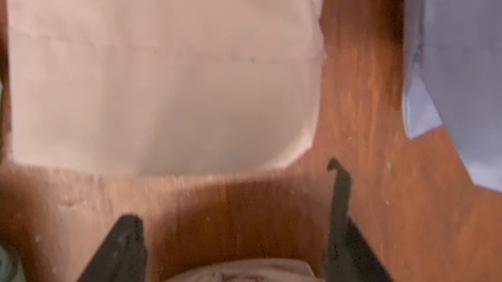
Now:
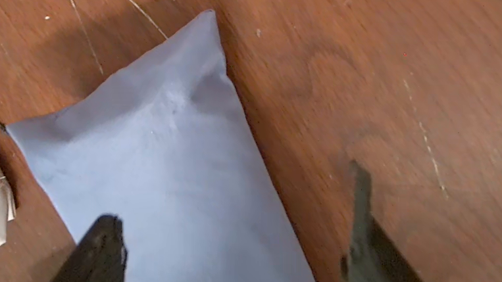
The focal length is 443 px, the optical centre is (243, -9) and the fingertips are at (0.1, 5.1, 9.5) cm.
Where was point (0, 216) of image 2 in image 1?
[302, 106]
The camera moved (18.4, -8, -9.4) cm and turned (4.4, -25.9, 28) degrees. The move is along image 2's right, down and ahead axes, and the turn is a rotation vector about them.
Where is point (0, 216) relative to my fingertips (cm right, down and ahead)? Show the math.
In image 1: (302, 106)
Lens distortion: small
Without the rotation = (302, 106) rotated by (-4.4, 25.9, -28) degrees = (606, 64)
Disparity in x = 606 - 0 = 606 px
Pixels from centre = 606 - 243 = 363 px
Depth = (focal length * move right - pixels from centre * move ahead) / disparity = (443 * 18.4 - 363 * (-9.4)) / 606 = (8151.2 - (-3412.2)) / 606 = 11563.4 / 606 = 19.1 cm
Right of the camera ~ -10.4 cm
Down from the camera ~ 9.1 cm
From the fingertips = (right, down, depth) - fingertips = (-10.4, 9.1, 19.1) - (0.1, 5.1, 9.5) = (-10.5, 4.0, 9.6) cm
Between the fingers? no
